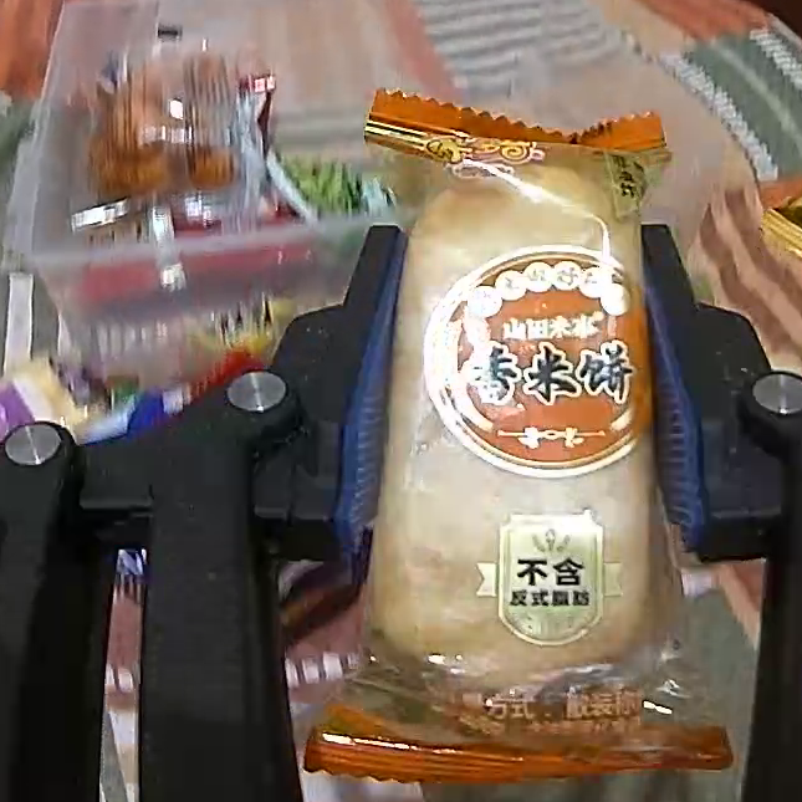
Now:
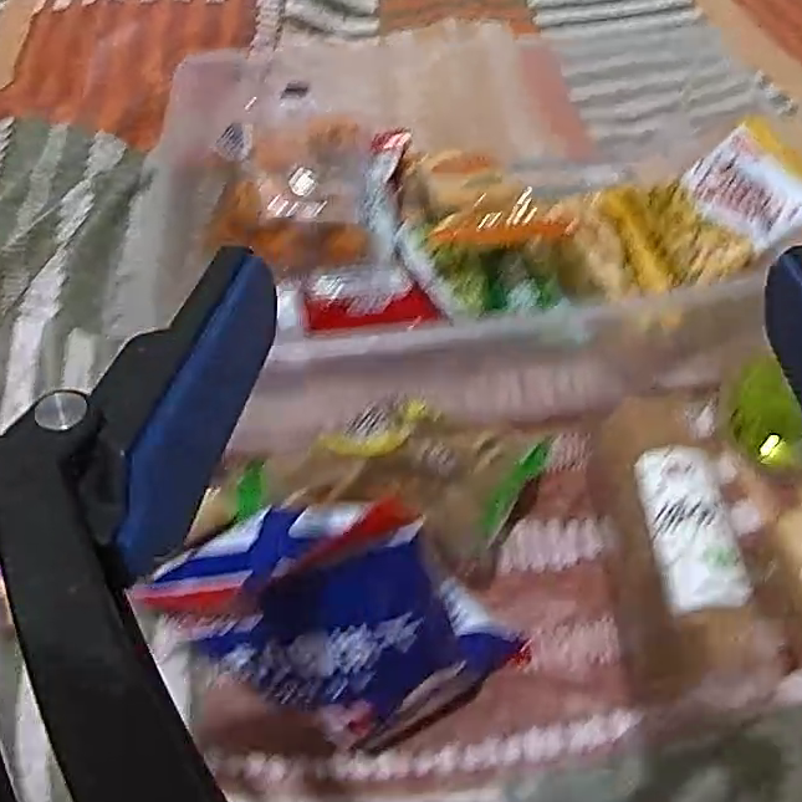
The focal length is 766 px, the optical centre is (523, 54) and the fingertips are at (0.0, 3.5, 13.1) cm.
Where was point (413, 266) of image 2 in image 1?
[280, 188]
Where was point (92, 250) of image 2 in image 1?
out of view
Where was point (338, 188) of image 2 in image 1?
[207, 114]
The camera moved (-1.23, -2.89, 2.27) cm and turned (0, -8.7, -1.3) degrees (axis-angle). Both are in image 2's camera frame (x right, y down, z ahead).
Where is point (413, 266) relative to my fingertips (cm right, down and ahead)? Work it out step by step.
Match in image 1: (280, 188)
Lens distortion: small
Corrected for the turn = (280, 188) rotated by (0, 8.7, 1.3) degrees = (400, 179)
Shift in y = 179 - 266 = -87 px
Pixels from centre = 179 - 54 = 125 px
Depth = (focal length * move down - pixels from centre * move ahead) / shift = (766 * (-2.89) - 125 * 2.27) / (-87) = (-2213.74 - 283.75) / (-87) = -2497.49 / (-87) = 28.7 cm
Right of the camera ≈ -4.3 cm
Down from the camera ≈ 8.2 cm
From the fingertips = (right, down, depth) - fingertips = (-4.3, 8.2, 28.7) - (0.0, 3.5, 13.1) = (-4.3, 4.7, 15.6) cm
Between the fingers? no
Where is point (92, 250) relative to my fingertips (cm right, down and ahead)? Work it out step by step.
Match in image 1: out of view, so can't triangulate
Depth ≈ 28.7 cm
Right of the camera ≈ -18.7 cm
Down from the camera ≈ 8.5 cm
From the fingertips = (right, down, depth) - fingertips = (-18.7, 8.5, 28.7) - (0.0, 3.5, 13.1) = (-18.7, 5.0, 15.6) cm
Between the fingers? no
